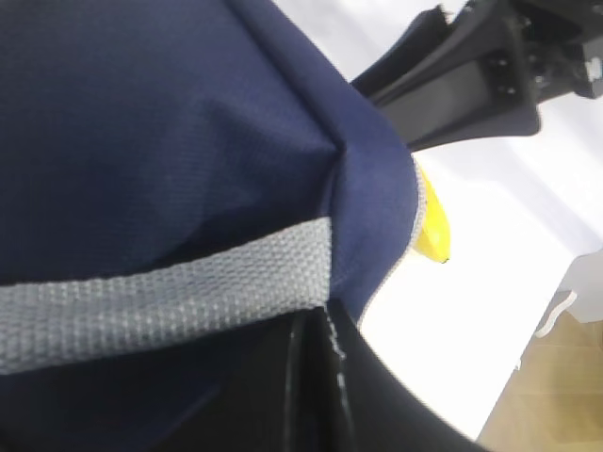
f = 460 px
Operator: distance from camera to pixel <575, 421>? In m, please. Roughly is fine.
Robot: 1.54
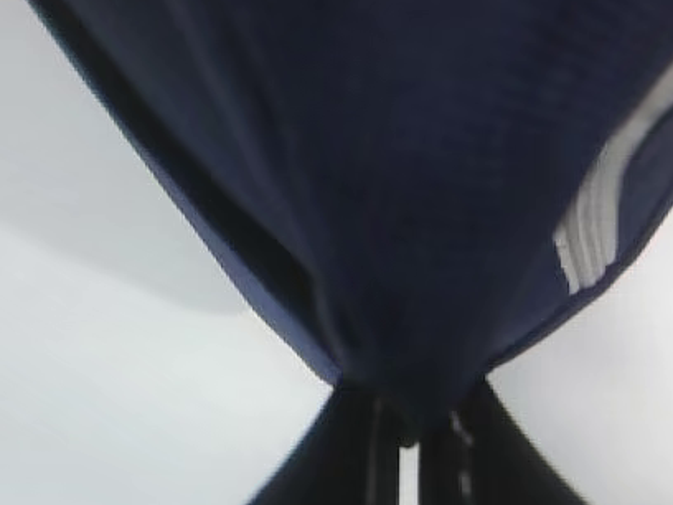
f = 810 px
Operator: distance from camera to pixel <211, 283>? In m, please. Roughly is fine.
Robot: 0.29
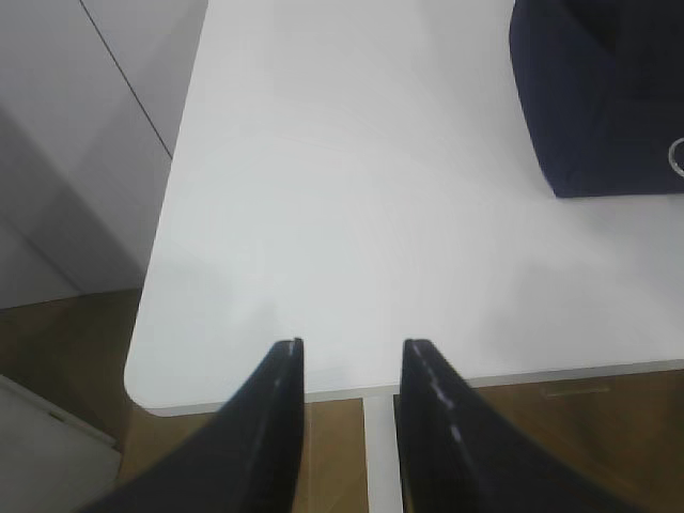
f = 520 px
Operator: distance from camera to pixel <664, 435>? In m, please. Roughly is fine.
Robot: 0.96
